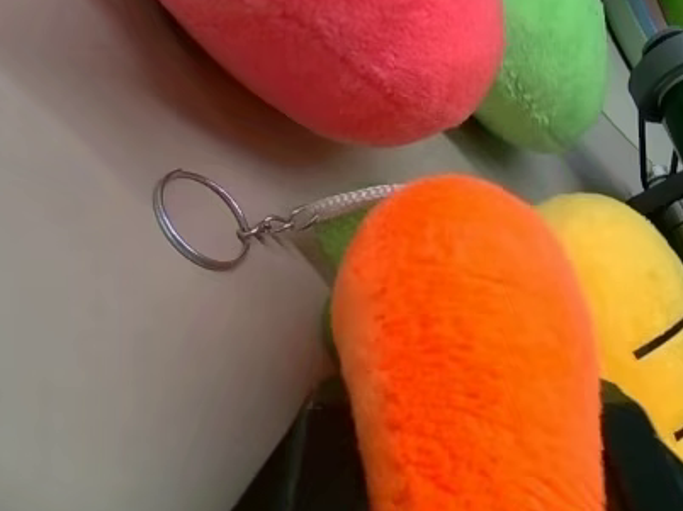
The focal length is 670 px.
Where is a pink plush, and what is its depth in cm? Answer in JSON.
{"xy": [369, 34], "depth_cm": 10.8}
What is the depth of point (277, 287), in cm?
12.0
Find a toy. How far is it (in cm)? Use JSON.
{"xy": [547, 95], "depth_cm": 20.2}
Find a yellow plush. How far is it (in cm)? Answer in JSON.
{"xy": [663, 350], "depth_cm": 14.5}
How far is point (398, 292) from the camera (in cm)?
7.6
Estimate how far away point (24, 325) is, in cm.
8.5
